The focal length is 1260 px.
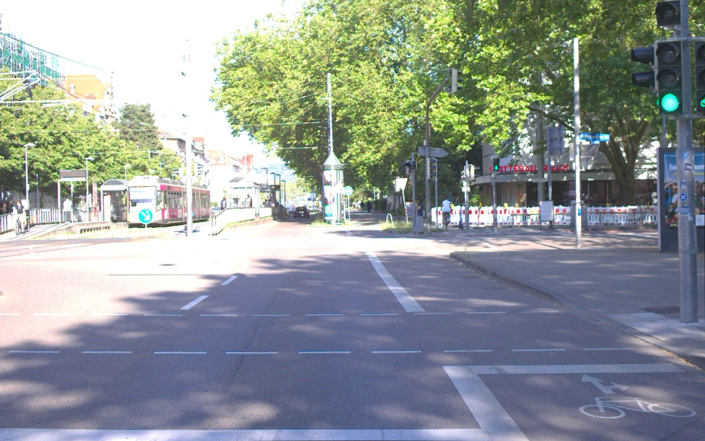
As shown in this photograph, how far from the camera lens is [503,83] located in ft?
222

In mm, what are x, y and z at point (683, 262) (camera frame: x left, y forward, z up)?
(-6775, 25536, -942)

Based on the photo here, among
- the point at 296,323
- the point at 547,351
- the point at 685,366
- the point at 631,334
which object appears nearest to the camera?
the point at 685,366

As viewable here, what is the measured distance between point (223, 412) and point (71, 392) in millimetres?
1459

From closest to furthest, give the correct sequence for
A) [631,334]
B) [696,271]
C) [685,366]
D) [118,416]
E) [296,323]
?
[118,416] → [685,366] → [631,334] → [296,323] → [696,271]

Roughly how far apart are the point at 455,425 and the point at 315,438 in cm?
105

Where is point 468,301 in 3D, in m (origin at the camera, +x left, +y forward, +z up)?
(-1.81, 19.21, -1.30)

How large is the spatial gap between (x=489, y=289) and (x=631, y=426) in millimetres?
13566

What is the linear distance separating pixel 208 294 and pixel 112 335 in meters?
6.61

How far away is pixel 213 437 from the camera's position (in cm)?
822

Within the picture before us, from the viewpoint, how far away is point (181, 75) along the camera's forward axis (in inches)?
2155

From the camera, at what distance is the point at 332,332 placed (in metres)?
14.5

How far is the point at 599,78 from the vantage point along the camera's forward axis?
61831 mm

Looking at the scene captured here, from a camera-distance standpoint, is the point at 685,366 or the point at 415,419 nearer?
the point at 415,419

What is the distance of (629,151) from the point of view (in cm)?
7489

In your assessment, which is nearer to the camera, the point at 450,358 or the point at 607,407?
the point at 607,407

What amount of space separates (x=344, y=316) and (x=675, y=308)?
4.33 m

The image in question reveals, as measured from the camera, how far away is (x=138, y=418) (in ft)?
29.6

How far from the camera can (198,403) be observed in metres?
9.43

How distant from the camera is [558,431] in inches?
334

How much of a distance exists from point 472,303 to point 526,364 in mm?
7305

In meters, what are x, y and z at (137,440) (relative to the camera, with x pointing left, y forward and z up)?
(1.36, 8.05, -1.43)

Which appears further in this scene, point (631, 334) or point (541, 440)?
point (631, 334)
